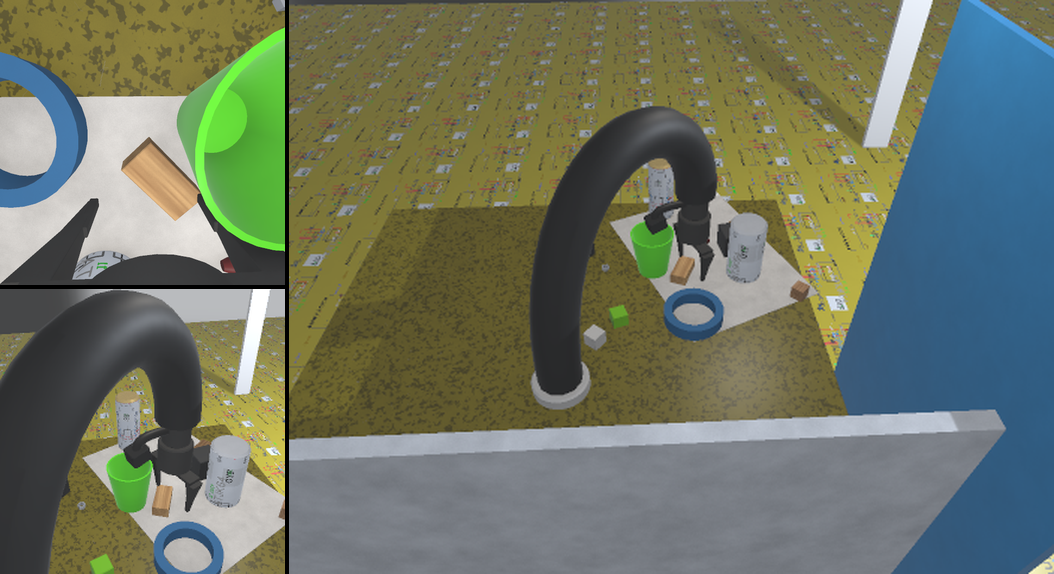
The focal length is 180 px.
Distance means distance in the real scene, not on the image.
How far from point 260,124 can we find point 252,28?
0.069 m

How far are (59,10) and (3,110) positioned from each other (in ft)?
0.275

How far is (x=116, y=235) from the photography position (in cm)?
16.9

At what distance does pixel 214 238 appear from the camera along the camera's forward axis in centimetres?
17.2

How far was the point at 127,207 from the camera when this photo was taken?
0.533ft

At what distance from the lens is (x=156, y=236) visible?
170 millimetres

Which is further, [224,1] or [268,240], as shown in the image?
[224,1]

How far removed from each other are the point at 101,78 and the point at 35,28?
0.055m

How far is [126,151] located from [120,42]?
0.081 metres

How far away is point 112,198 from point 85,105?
8.1 centimetres

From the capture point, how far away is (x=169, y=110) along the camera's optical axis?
14.4cm

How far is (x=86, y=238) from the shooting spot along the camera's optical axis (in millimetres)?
168

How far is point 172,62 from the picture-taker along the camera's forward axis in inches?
5.41

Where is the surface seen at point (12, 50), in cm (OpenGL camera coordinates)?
(-9.4, 6.6, -13.2)

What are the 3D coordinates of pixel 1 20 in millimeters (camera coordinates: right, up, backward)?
(-98, 85, -128)

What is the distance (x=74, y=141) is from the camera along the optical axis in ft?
0.404

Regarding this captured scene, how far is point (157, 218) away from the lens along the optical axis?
16.6 centimetres

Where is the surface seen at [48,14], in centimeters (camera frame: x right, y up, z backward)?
(-6.5, 8.9, -12.8)

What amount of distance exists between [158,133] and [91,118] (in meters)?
0.053
